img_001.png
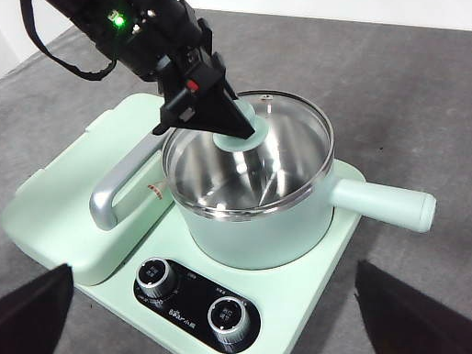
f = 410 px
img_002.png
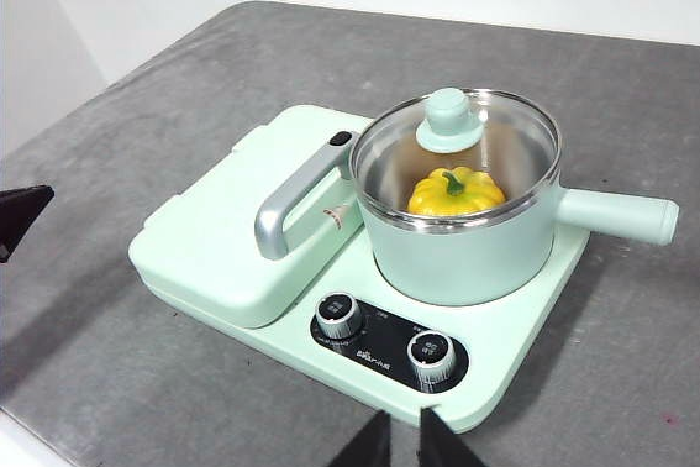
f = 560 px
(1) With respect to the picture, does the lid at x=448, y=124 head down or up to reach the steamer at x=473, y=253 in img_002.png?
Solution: down
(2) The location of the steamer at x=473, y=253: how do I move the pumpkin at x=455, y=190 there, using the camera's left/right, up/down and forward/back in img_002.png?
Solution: right: 7 mm; down: 54 mm; back: 50 mm
